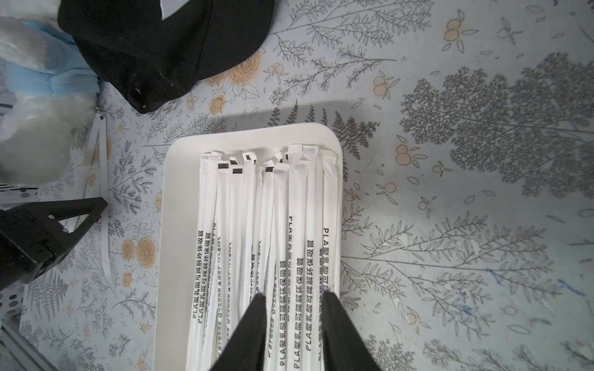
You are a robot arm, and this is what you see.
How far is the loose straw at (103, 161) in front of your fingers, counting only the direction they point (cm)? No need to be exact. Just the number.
25
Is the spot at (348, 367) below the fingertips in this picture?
yes
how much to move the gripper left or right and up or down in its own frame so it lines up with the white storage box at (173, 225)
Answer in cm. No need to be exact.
13 left and 5 down
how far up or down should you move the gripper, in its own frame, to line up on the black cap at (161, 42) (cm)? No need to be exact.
12 up
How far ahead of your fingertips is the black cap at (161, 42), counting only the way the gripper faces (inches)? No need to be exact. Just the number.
8
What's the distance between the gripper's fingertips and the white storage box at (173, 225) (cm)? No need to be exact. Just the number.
18
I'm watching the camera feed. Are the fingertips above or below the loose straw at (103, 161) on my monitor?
below
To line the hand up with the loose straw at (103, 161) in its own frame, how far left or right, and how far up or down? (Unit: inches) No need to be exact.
12 left and 1 down
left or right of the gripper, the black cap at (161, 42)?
left
